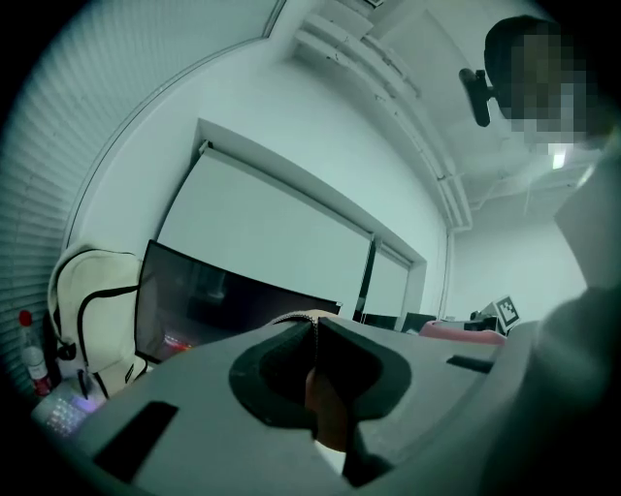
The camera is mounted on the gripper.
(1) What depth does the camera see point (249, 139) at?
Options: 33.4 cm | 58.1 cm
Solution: 58.1 cm
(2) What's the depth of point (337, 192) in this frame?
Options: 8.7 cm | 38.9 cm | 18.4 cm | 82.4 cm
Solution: 82.4 cm
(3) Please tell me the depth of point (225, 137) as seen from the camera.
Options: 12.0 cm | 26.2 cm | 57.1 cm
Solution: 57.1 cm
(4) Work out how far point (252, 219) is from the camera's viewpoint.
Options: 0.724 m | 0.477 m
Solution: 0.724 m
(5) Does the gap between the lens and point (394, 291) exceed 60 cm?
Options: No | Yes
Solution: Yes
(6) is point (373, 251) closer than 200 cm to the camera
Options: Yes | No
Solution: Yes
